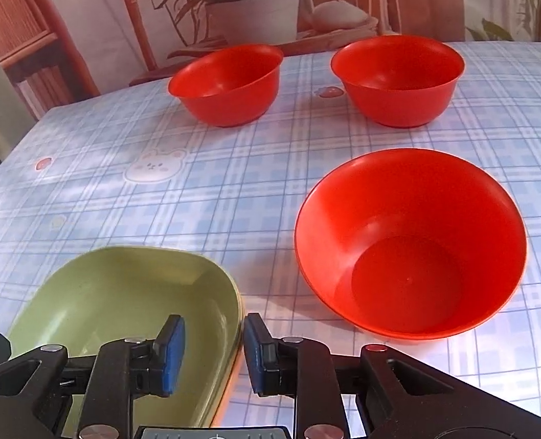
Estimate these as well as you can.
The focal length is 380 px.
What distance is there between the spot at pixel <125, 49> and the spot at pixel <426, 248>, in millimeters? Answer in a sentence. The spot at pixel <125, 49> and the spot at pixel <426, 248> sit about 590 millimeters from each other.
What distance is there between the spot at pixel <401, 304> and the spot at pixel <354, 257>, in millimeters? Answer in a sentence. The spot at pixel <401, 304> and the spot at pixel <354, 257> sit about 41 millimeters from each other.
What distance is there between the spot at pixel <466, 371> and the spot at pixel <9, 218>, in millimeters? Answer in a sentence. The spot at pixel <466, 371> and the spot at pixel <9, 218> sit about 444 millimeters from each other.
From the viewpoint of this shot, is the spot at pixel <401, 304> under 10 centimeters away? Nope
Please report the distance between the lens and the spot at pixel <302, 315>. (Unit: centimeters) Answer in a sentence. In this image, the depth of the spot at pixel <302, 315> is roughly 21.5 centimeters.
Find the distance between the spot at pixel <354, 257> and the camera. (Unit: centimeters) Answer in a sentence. The range from the camera to the spot at pixel <354, 257> is 22.6 centimeters.
